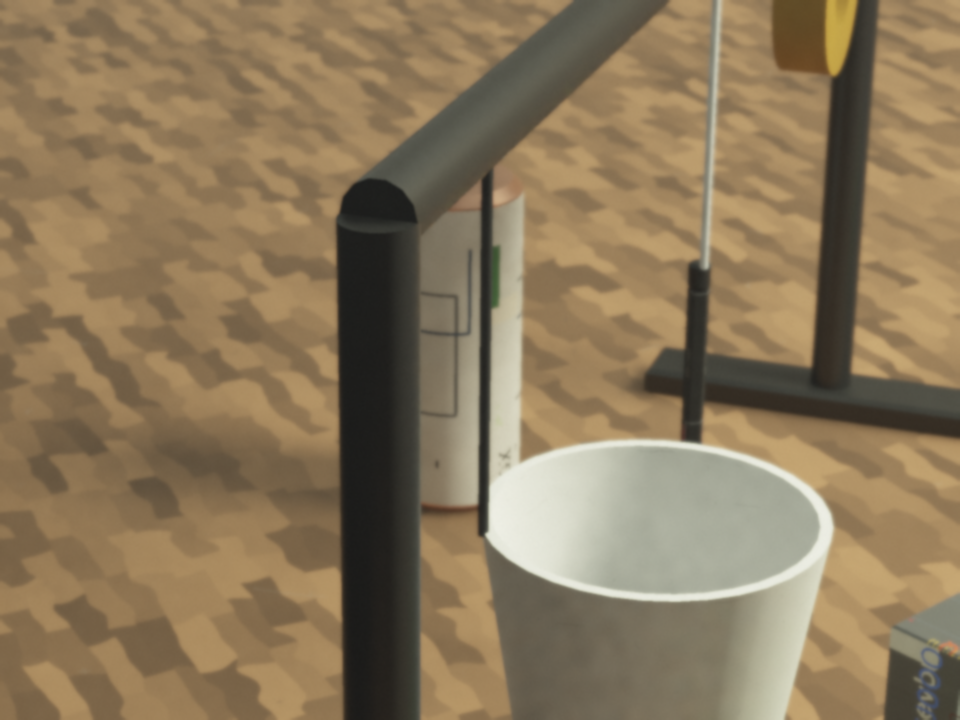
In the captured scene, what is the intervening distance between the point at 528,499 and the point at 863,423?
44.3 centimetres

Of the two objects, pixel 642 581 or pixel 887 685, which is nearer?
pixel 642 581

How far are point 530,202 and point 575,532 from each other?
0.673m

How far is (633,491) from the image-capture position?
2.208 ft

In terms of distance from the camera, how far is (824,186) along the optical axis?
3.444ft

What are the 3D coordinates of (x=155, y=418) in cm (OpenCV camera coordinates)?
(-14.0, 2.5, 107.4)

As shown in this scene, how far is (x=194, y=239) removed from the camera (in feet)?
4.183

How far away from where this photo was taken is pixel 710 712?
61.2cm

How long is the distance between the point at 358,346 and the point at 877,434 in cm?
58.0

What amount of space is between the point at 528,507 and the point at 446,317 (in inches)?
12.03

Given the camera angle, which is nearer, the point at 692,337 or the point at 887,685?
the point at 887,685

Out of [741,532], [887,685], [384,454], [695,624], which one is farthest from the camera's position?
[887,685]

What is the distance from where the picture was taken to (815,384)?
108.2 centimetres

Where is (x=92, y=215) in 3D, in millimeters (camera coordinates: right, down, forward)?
(-203, -76, 1306)

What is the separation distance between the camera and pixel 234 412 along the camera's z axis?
1.081 meters

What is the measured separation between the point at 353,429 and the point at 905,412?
574mm

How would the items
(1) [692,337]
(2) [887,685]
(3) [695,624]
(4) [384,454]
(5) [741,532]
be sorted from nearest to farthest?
1. (4) [384,454]
2. (3) [695,624]
3. (5) [741,532]
4. (2) [887,685]
5. (1) [692,337]

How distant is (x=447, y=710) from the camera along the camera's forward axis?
857 millimetres

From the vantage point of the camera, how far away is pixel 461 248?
37.25 inches

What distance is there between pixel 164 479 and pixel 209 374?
107 mm

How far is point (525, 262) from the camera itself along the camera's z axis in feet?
4.099

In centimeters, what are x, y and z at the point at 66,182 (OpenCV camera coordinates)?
(-22.5, -9.6, 135.3)

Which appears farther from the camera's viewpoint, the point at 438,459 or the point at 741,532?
the point at 438,459
